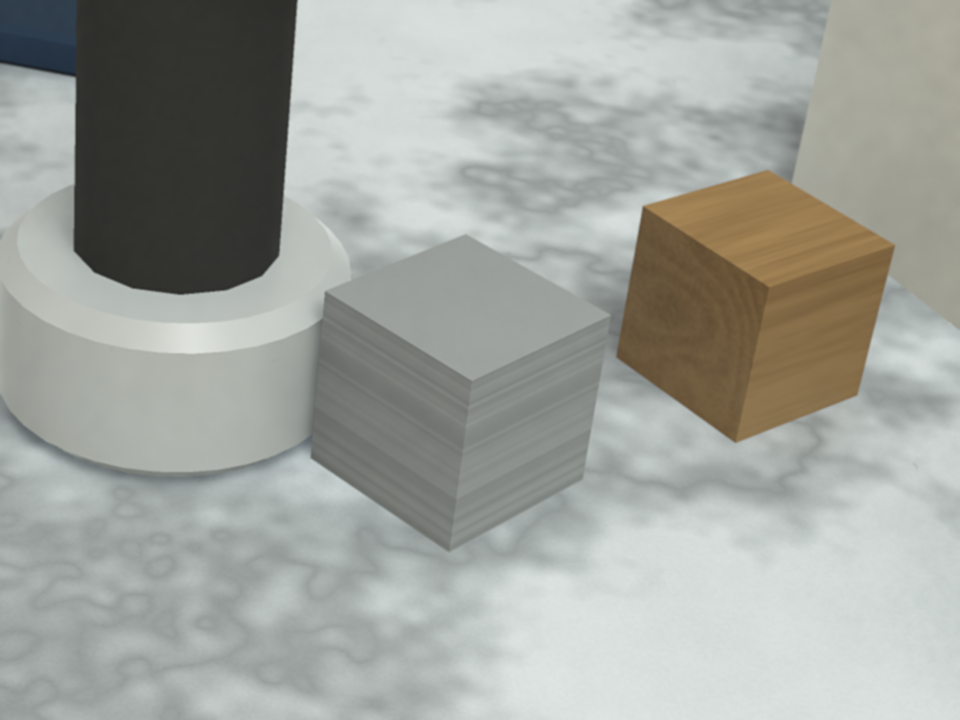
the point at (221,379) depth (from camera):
38.9cm.
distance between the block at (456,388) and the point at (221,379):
4.6cm.
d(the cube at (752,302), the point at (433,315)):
7.1cm.
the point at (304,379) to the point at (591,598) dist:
7.0cm.
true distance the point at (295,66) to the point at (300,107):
2.6cm.
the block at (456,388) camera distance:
37.6cm.
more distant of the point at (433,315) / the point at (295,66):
The point at (295,66).
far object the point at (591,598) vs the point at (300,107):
The point at (300,107).
